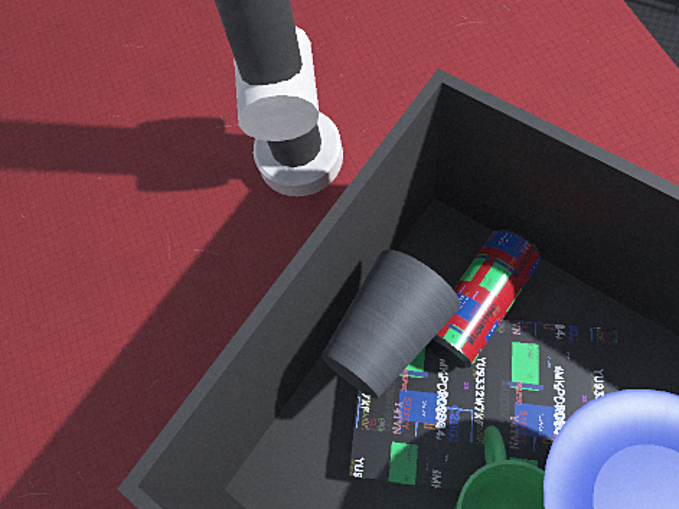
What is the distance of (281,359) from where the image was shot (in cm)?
56.2

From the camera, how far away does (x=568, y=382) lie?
1.997ft

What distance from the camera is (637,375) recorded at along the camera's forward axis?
2.079 feet

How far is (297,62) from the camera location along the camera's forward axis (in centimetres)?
57.4

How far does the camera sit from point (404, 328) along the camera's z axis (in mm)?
532

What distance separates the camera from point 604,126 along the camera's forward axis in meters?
0.73

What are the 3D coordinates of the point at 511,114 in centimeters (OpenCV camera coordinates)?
(13.3, -10.9, 50.3)

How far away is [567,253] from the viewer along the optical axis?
63.8 cm

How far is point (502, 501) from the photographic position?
1.880 ft

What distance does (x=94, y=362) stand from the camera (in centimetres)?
70.0
